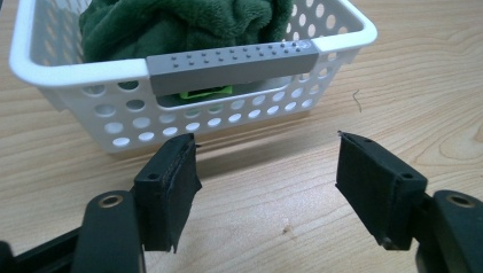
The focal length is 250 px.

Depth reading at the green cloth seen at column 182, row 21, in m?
Roughly 0.133 meters
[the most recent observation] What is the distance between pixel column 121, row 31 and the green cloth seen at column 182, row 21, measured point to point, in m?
Roughly 0.036 meters
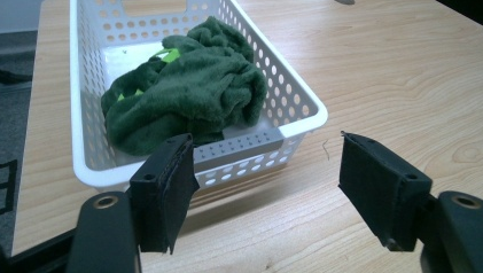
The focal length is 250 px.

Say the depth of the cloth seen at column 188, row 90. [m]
Roughly 0.175 meters
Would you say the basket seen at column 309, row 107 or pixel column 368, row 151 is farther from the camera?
The basket seen at column 309, row 107
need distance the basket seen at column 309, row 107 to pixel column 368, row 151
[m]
Roughly 0.123 meters
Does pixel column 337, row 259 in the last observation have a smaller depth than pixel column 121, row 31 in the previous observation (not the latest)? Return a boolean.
False
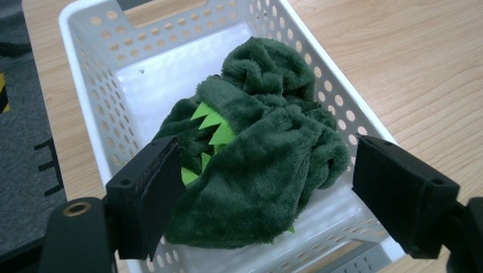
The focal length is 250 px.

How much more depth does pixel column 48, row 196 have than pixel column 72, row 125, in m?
Roughly 0.569 meters
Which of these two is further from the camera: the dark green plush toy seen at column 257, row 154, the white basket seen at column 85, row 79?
The white basket
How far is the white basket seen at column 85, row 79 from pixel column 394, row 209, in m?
Roughly 0.199 meters
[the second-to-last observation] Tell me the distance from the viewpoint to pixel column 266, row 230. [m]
Roughly 0.205 meters
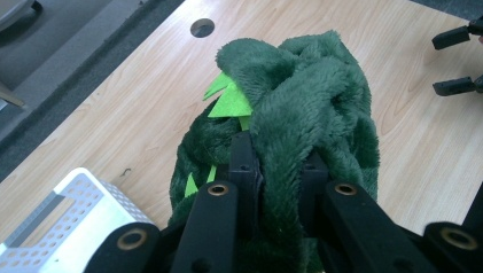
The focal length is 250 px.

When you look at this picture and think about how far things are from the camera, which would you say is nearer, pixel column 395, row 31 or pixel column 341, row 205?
Pixel column 341, row 205
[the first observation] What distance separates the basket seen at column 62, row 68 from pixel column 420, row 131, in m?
Roughly 0.244 meters
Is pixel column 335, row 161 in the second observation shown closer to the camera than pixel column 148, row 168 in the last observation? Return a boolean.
True
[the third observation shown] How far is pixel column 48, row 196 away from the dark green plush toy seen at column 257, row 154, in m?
Roughly 0.946 meters
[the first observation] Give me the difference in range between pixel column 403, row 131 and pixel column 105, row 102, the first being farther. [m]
Roughly 0.092 meters
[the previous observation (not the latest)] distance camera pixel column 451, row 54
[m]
Roughly 0.272 meters
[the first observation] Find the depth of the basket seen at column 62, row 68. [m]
Roughly 0.093 meters
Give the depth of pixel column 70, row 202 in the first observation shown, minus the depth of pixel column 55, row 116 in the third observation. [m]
-0.107 meters
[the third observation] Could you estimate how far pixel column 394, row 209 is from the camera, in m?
Roughly 0.078 meters
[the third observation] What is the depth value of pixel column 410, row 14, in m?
Roughly 0.293 meters
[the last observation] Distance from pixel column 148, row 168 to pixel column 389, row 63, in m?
Roughly 0.430 meters
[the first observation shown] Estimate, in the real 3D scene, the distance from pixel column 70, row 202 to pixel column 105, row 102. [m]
Roughly 0.070 meters
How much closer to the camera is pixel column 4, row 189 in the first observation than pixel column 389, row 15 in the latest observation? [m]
0.305 meters
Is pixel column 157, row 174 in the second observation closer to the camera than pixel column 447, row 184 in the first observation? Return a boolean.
True
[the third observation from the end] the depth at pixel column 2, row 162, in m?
Roughly 0.843 meters
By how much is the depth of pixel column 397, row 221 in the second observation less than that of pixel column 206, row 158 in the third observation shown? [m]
0.105 meters
